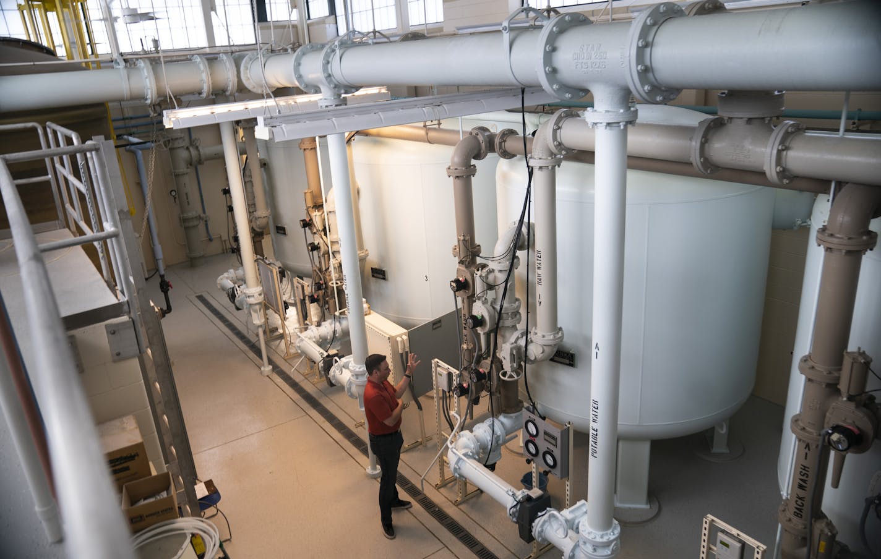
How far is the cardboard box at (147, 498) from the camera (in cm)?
344.3
